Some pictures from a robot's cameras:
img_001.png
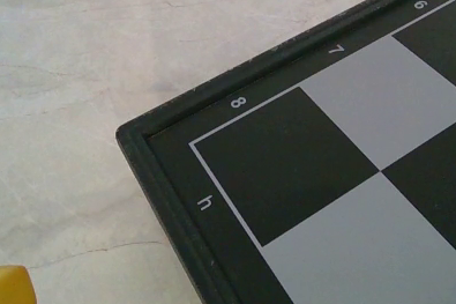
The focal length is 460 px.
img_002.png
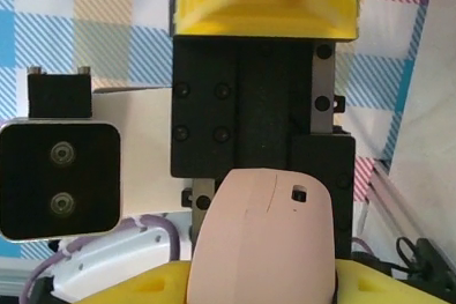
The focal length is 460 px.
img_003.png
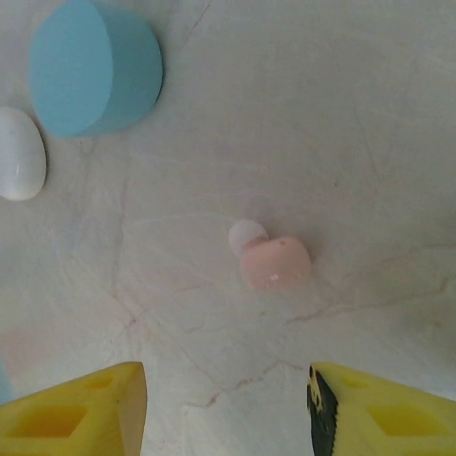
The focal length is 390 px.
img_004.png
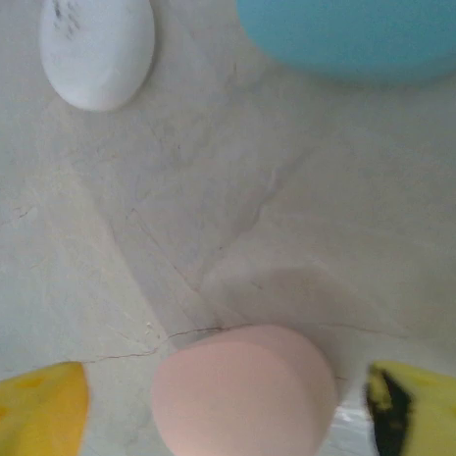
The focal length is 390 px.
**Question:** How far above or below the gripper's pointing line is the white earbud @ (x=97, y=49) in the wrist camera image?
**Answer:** 7.2 centimeters up

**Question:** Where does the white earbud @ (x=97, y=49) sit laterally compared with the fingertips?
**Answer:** 4.3 centimeters left

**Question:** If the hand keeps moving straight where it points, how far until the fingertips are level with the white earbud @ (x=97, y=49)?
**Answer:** ~7.3 centimeters

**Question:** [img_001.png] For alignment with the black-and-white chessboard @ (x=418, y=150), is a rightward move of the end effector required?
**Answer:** yes

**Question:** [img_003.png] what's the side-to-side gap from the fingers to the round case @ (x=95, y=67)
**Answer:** 4.1 centimeters left

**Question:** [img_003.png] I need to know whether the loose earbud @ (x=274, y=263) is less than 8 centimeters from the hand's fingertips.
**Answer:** yes

